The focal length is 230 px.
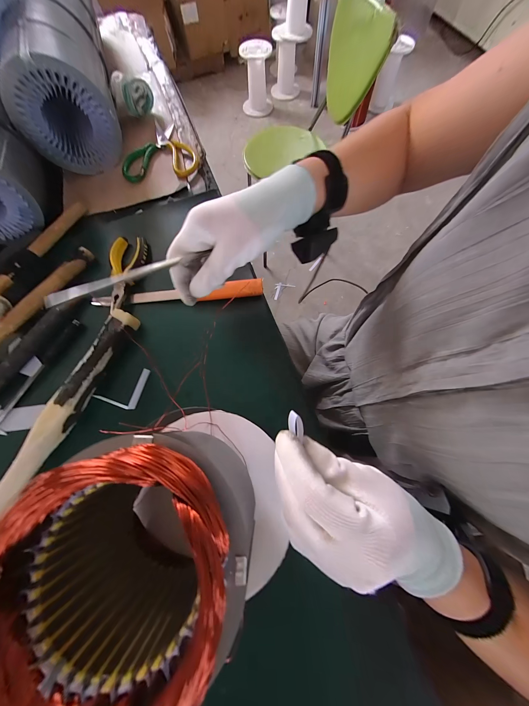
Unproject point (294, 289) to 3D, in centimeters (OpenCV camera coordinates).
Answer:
(16.5, -35.1, 126.6)

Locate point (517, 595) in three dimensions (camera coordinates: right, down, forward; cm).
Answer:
(21.5, 20.7, 19.5)

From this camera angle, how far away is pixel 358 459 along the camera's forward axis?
0.384m

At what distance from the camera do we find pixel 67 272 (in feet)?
1.205

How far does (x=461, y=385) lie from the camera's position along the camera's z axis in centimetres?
18.6

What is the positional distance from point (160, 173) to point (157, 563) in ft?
2.102

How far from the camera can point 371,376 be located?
0.983 ft

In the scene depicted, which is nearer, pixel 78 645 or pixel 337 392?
pixel 78 645

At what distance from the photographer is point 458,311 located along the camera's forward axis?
0.189 m

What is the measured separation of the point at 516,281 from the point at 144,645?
0.351 meters

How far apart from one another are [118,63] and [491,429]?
116.7cm

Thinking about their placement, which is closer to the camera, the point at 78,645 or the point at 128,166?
the point at 78,645

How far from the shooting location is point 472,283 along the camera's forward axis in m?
0.181

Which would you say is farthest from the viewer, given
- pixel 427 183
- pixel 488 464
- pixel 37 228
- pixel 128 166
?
pixel 128 166

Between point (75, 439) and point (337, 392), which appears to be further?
point (337, 392)

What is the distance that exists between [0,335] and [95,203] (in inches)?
12.86

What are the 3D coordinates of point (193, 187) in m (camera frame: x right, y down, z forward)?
(-0.141, -0.328, 0.454)

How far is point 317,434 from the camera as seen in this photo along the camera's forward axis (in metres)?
0.474

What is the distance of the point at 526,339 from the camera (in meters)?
0.157

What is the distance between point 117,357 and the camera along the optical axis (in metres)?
0.352

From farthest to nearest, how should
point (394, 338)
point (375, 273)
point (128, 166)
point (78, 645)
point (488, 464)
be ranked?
point (375, 273) > point (128, 166) > point (394, 338) > point (488, 464) > point (78, 645)

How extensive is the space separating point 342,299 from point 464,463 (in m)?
1.114

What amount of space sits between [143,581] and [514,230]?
0.415 meters
